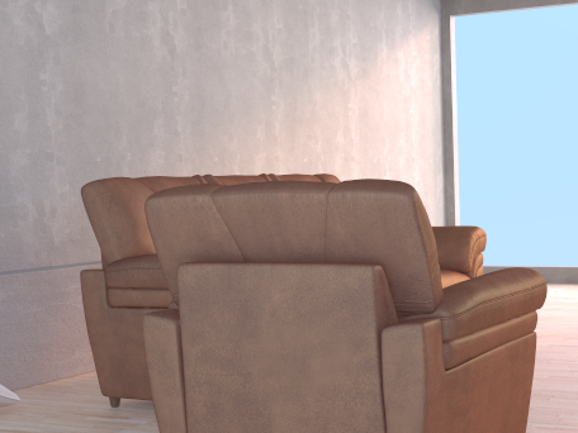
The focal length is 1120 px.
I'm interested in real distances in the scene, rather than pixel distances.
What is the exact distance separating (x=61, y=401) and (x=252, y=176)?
147cm

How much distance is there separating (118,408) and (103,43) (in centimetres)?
219

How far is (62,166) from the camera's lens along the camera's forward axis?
19.0 feet

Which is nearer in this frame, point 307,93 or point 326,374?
point 326,374

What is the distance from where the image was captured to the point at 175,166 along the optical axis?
6575 mm

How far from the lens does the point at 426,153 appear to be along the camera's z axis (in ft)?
31.2

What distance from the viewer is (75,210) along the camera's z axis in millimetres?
5869

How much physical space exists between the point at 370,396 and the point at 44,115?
3.29 m

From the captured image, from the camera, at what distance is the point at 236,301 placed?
3058 mm

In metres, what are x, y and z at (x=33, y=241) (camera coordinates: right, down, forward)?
(-1.24, 0.12, 5.62)

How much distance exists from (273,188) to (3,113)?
9.25ft

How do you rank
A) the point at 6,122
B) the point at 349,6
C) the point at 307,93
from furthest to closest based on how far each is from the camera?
1. the point at 349,6
2. the point at 307,93
3. the point at 6,122

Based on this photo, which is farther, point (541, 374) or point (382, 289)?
point (541, 374)

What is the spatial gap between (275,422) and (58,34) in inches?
130

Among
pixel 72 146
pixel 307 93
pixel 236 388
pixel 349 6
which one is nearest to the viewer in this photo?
pixel 236 388

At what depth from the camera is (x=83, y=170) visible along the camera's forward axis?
233 inches

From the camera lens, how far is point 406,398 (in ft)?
9.27

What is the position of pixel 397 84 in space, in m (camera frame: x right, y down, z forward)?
(0.88, -1.07, 9.05)

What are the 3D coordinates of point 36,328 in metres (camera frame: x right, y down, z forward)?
(-1.18, 0.53, 5.38)

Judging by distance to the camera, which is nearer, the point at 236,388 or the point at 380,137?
the point at 236,388

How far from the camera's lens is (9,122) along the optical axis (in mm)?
5493

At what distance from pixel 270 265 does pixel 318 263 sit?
143mm

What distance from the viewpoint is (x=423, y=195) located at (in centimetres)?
946
